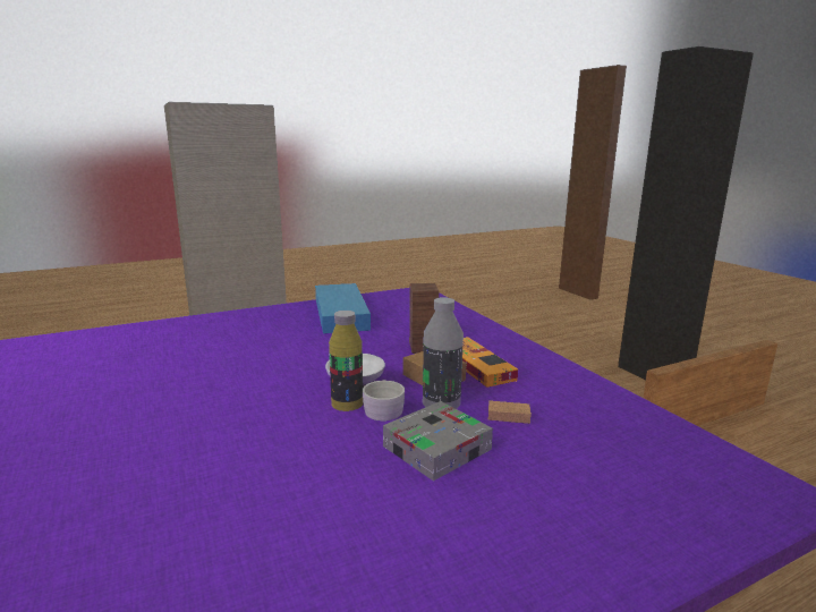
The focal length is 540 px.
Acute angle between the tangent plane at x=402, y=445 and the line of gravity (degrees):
1
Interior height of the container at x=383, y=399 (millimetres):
34
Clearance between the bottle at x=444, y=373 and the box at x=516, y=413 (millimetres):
44
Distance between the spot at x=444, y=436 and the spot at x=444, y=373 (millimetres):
129
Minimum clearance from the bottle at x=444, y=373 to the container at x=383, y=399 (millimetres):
33
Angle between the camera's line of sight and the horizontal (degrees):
18
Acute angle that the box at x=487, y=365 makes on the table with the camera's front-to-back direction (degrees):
25
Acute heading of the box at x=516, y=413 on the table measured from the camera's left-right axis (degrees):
9
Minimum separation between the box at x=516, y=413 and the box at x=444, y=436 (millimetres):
56
